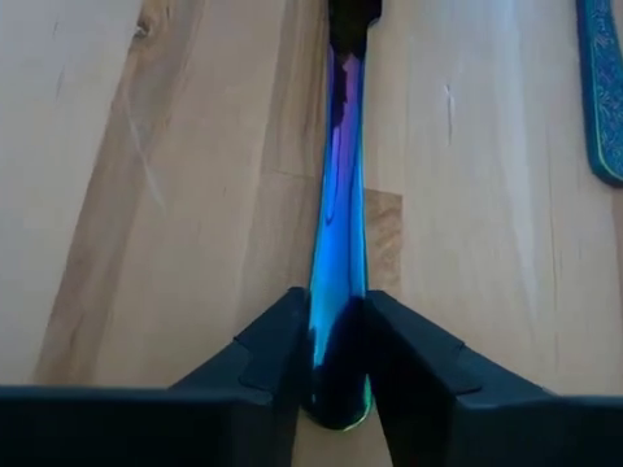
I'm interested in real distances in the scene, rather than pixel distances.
Between the point at (488, 108) and the point at (576, 359), the distance is 7.0 centimeters.
Between the point at (101, 231) and the point at (66, 313), the distance is 1.8 centimeters.
Between the point at (348, 53) and the point at (404, 332), the distance is 6.9 centimeters.
Of the point at (576, 359) and the point at (66, 313), the one with the larger depth is the point at (576, 359).
The camera sees the point at (123, 147) at a depth of 9.3 centimeters.
Judging by eye, the point at (348, 53) is 10.5 centimeters from the camera.
